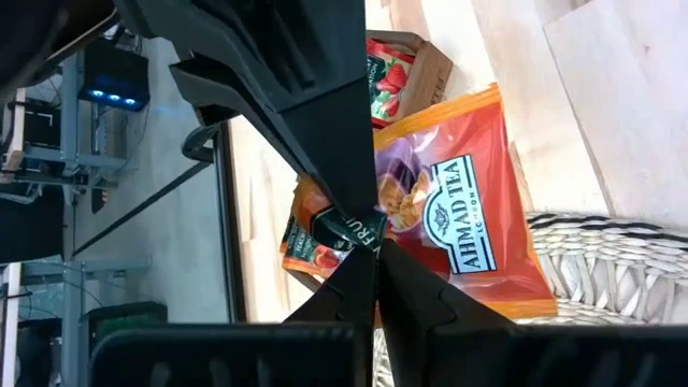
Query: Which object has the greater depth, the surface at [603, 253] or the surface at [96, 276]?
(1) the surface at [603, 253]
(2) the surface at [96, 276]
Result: (2)
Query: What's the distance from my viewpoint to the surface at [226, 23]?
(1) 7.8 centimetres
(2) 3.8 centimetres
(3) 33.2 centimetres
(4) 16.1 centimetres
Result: (1)
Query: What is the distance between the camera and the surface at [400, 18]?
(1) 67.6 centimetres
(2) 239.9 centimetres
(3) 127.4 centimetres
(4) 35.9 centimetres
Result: (4)
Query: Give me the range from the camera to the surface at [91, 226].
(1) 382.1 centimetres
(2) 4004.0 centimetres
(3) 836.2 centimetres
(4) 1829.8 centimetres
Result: (1)
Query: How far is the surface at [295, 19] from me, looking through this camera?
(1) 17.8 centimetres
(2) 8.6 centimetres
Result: (2)
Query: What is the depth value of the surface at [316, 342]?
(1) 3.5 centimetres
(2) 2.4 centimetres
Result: (1)
